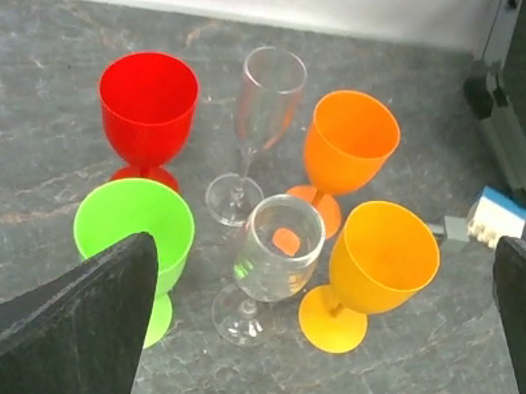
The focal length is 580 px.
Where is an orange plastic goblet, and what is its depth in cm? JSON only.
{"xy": [386, 249], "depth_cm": 52.2}
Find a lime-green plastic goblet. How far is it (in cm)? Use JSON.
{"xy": [136, 205], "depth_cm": 45.4}
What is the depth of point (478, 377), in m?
0.616
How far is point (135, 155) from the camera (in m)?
0.509
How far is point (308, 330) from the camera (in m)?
0.585
